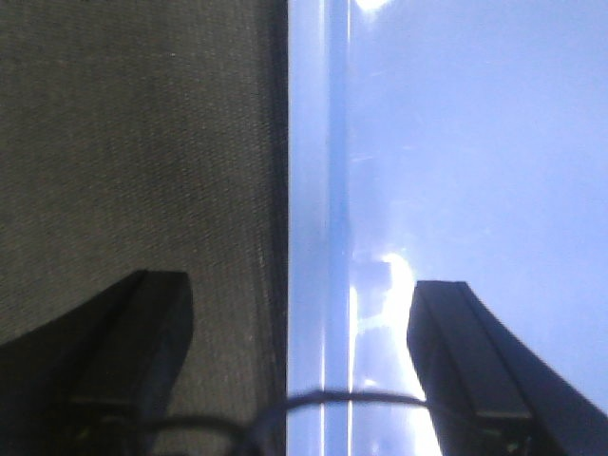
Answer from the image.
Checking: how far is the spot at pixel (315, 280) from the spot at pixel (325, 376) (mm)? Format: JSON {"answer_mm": 40}
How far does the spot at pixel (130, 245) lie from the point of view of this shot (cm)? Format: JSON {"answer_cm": 21.3}
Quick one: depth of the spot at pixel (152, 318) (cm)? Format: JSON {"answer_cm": 8.9}
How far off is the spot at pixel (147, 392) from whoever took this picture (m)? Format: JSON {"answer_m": 0.077}
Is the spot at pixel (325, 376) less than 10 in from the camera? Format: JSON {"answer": true}
